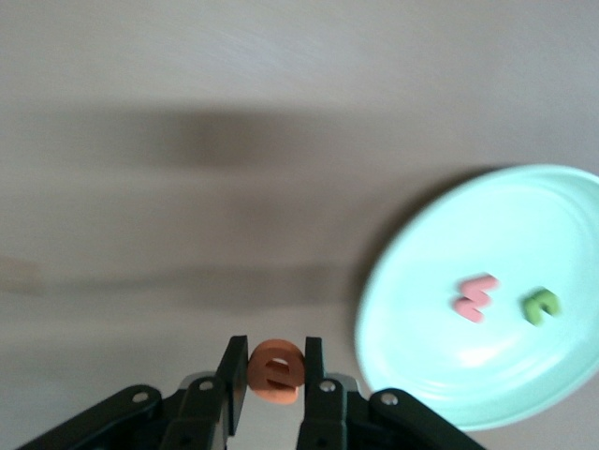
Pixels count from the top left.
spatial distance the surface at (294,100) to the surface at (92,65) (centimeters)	10.4
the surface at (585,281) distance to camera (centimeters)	25.8
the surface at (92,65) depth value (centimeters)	18.2
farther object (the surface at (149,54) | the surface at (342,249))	surface at (342,249)
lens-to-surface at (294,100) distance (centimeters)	20.0
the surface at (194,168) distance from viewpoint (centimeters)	20.5
